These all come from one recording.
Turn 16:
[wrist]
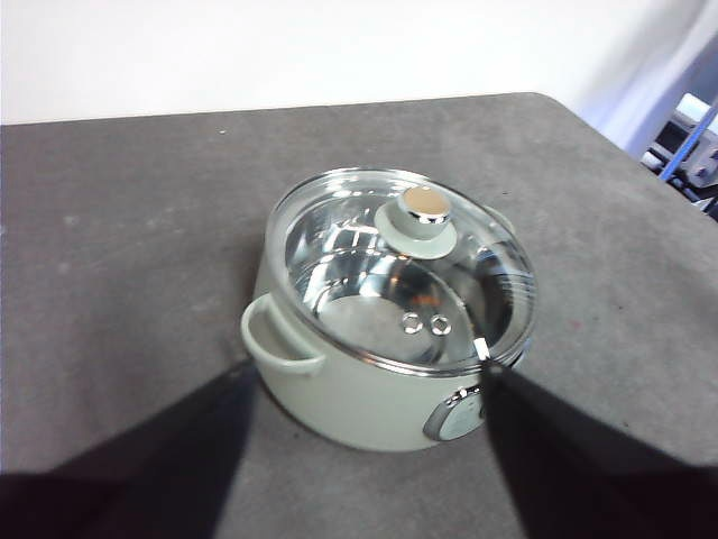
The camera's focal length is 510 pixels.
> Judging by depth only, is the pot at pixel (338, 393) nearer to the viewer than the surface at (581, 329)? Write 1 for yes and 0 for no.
1
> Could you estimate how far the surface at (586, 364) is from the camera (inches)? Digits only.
23.0
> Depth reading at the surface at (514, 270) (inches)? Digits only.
18.6
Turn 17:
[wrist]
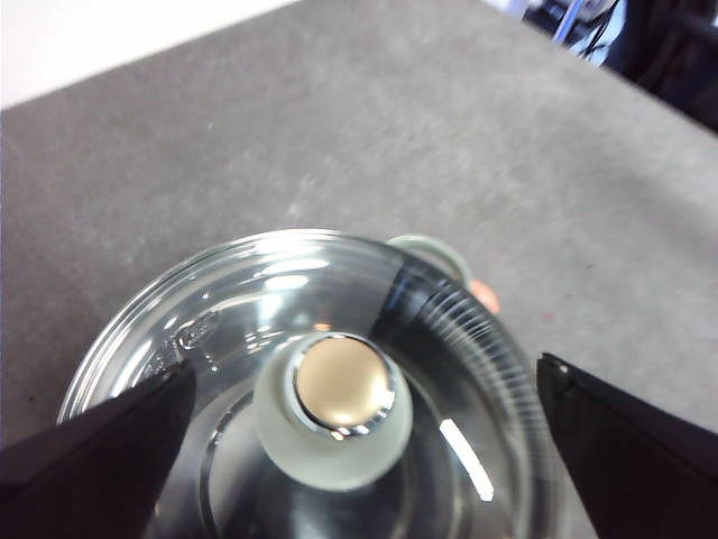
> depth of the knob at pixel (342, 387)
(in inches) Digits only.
8.2
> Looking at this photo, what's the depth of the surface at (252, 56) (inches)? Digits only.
25.2
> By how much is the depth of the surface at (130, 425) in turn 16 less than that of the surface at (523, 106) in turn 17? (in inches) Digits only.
10.1
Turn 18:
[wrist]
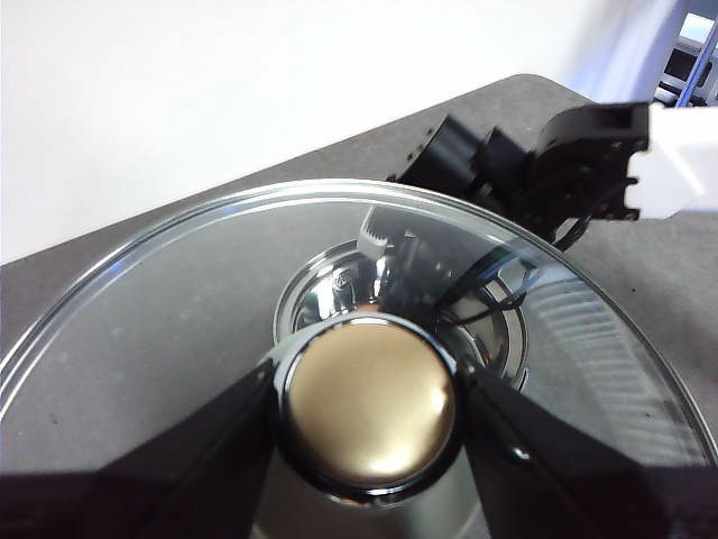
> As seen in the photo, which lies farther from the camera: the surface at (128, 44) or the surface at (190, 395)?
surface at (128, 44)
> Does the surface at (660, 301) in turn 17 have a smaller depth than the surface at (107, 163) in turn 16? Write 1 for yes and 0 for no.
1
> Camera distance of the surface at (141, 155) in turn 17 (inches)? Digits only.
20.3
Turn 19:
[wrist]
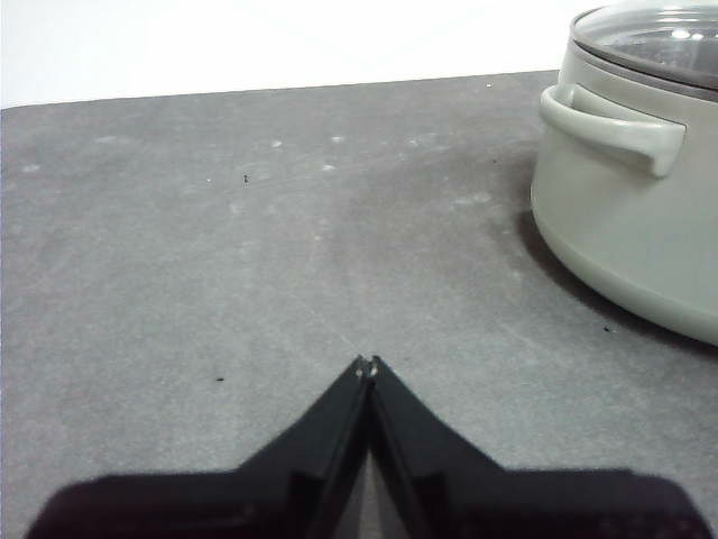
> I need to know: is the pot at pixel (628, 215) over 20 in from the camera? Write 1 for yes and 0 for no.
0
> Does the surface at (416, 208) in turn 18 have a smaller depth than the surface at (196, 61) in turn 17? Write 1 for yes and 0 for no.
1
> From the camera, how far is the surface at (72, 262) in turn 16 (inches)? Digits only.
20.6
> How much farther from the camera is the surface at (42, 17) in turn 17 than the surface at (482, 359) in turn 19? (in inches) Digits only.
8.6
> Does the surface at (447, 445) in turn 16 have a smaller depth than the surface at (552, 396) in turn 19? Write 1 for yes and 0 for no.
0
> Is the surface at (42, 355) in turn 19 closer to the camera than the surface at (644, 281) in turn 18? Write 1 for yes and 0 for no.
1
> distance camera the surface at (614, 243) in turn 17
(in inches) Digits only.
22.1
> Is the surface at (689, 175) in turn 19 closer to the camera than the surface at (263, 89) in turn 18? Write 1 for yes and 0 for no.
1
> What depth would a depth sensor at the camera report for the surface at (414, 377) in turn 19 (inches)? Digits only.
10.7
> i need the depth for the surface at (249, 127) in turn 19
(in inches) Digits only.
23.0
